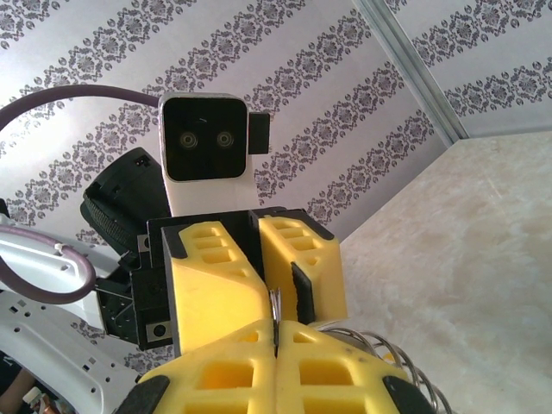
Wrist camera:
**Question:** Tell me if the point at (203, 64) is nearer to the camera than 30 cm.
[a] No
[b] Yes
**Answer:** [a]

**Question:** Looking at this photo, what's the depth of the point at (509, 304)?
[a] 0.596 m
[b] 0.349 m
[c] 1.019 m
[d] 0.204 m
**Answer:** [b]

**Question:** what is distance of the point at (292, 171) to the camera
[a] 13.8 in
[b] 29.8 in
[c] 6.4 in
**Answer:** [b]

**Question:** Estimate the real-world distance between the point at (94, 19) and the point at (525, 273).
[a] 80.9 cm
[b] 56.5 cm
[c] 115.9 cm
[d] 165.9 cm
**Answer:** [a]

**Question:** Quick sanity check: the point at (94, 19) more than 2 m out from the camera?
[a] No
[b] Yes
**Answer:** [a]

